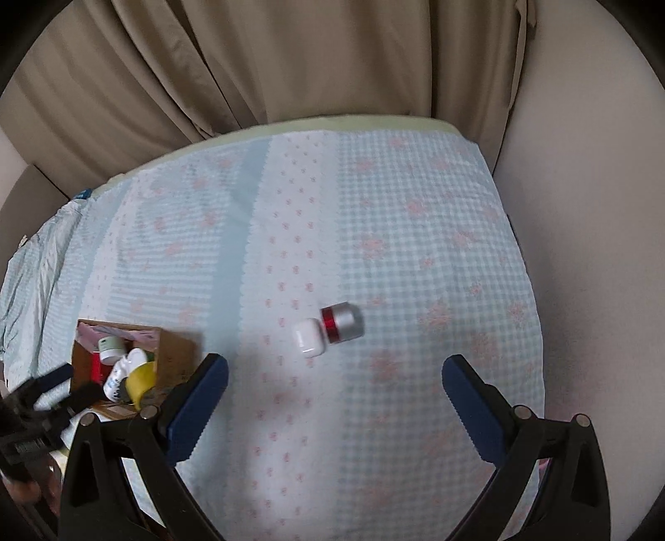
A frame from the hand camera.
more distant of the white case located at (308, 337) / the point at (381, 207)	the point at (381, 207)
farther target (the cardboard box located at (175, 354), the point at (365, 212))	the point at (365, 212)
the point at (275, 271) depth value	42.8 centimetres
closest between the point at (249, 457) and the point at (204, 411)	the point at (204, 411)
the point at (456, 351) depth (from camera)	33.4 centimetres
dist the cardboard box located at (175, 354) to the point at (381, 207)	44.2 centimetres
